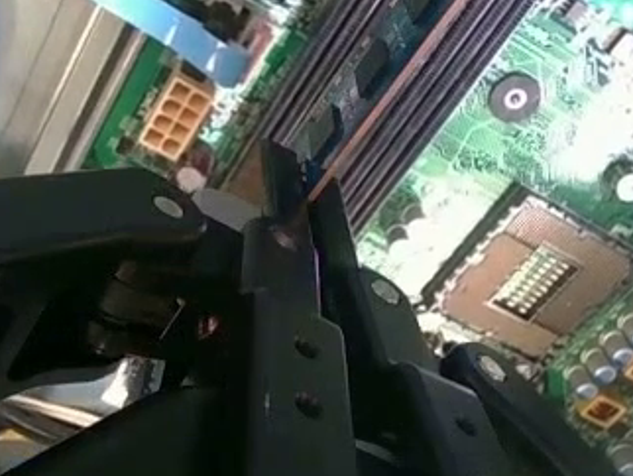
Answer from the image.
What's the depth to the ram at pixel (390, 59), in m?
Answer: 0.170 meters
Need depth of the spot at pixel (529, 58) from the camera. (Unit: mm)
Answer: 178 millimeters
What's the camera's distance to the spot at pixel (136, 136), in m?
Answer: 0.183 meters
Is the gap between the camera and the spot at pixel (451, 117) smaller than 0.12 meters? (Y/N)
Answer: N
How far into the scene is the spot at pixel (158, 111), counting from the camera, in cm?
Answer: 16.7 centimeters
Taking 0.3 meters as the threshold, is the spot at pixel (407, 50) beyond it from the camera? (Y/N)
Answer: N
